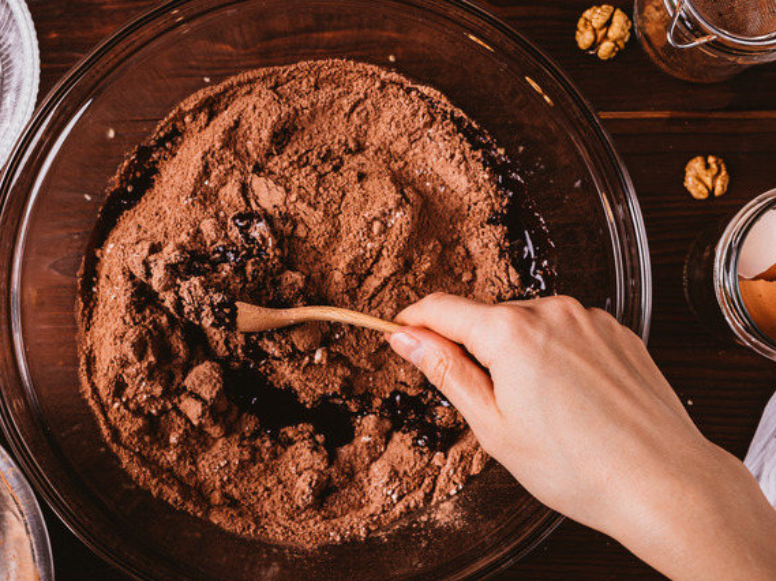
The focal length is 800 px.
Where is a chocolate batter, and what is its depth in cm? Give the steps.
Pixel: (274, 244)
Opposite edges: (225, 527), (356, 64)
Apparent size = sqrt((356 - 225)^2 + (527 - 64)^2) = 481 px
Physical size ≈ 22.0 cm
Depth = focal length * physical size / apparent size = 800 * 22.0 / 481 = 36.6 cm
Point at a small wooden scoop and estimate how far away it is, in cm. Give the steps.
Pixel: (303, 315)
Opposite edges: (235, 317), (400, 325)
Apparent size = sqrt((400 - 235)^2 + (325 - 317)^2) = 165 px
Physical size ≈ 7.1 cm
Depth = focal length * physical size / apparent size = 800 * 7.1 / 165 = 34.4 cm
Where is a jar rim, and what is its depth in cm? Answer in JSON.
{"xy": [734, 289], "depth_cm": 36.8}
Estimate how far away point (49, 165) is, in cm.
37.9
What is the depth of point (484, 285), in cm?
37.2
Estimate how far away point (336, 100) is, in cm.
37.7
